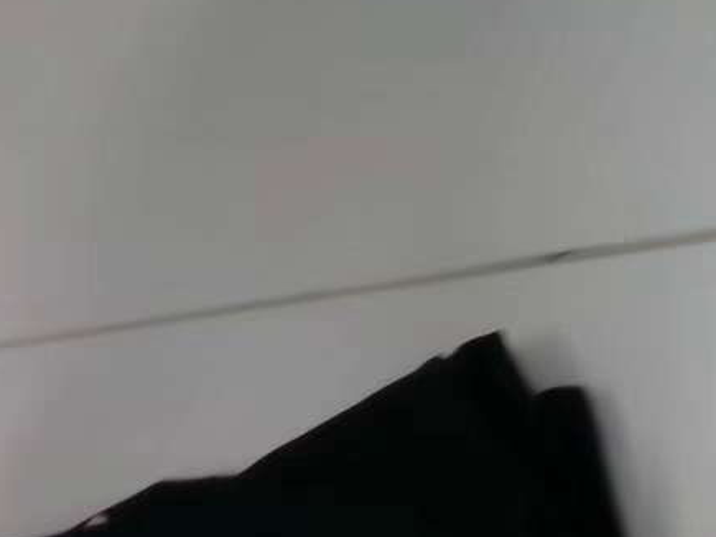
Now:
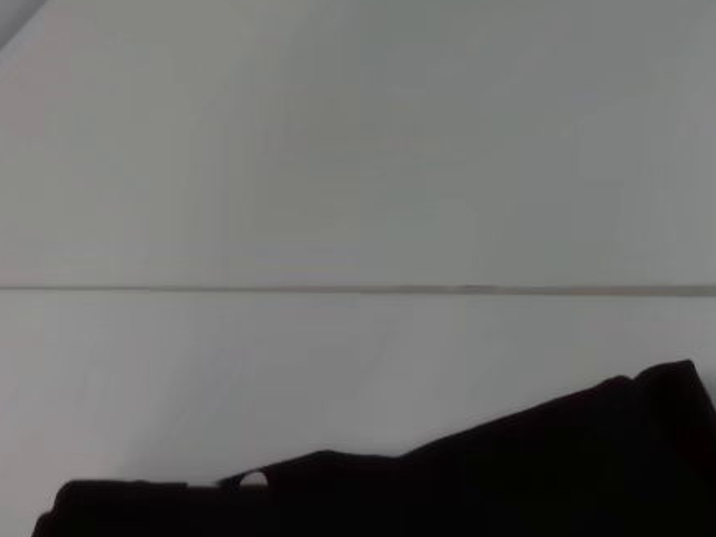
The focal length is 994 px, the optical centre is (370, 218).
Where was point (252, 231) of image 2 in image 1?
[96, 269]
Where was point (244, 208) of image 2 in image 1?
[88, 247]
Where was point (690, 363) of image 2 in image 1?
[502, 333]
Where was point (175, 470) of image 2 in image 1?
[25, 522]
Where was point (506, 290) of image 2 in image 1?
[339, 291]
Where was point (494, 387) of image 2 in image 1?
[331, 387]
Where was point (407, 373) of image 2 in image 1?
[249, 386]
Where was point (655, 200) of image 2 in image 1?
[472, 183]
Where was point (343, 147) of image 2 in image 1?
[182, 173]
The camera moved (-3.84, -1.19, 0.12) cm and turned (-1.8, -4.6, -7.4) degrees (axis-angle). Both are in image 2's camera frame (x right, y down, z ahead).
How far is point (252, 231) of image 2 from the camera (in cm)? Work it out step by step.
Same point in image 1: (96, 269)
Lens distortion: small
Corrected for the turn = (96, 269) rotated by (1.8, 4.6, 7.4) degrees = (178, 207)
Disparity in x = 178 - 252 = -74 px
Pixels from centre = 178 - 370 = -192 px
Depth = (focal length * move right - pixels from centre * move ahead) / disparity = (994 * (-3.84) - (-192) * 0.12) / (-74) = (-3816.96 - (-23.04)) / (-74) = -3793.92 / (-74) = 51.3 cm
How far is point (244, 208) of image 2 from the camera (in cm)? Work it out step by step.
Same point in image 1: (88, 247)
Lens distortion: small
Corrected for the turn = (88, 247) rotated by (1.8, 4.6, 7.4) degrees = (173, 185)
Disparity in x = 173 - 244 = -71 px
Pixels from centre = 173 - 370 = -197 px
Depth = (focal length * move right - pixels from centre * move ahead) / disparity = (994 * (-3.84) - (-197) * 0.12) / (-71) = (-3816.96 - (-23.64)) / (-71) = -3793.32 / (-71) = 53.4 cm
